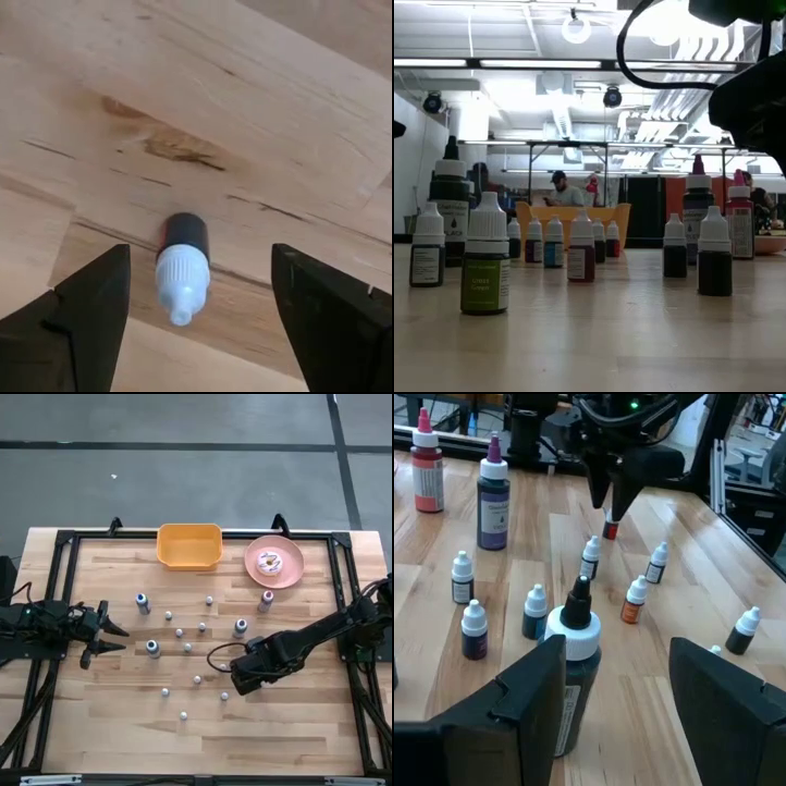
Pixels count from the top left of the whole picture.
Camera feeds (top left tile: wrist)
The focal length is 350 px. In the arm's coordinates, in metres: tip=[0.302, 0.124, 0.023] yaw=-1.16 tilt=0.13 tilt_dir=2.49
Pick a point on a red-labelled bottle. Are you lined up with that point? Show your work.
Red-labelled bottle: pixel (182, 264)
Going straight down, the gripper lands at: (206, 248)
Error right in the picture: about -0.007 m
Error up in the picture: about -0.003 m
Picture right, in the arm's axes = (cos(yaw), sin(yaw)) = (cos(-1.16), sin(-1.16)) = (0.399, -0.917)
Picture up, in the arm's axes = (-sin(yaw), cos(yaw)) = (0.917, 0.399)
Move = error right * picture right + error up * picture up = -0.007 * (0.399, -0.917) + (-0.003) * (0.917, 0.399) = (-0.006, 0.005) m
Target = tip + move = (0.302, 0.124) + (-0.006, 0.005) = (0.296, 0.129) m
Length of the move = sqrt((-0.006)^2 + 0.005^2) = 0.008 m
Lined up (within 0.02 m)? 0.008 < 0.02, so yes
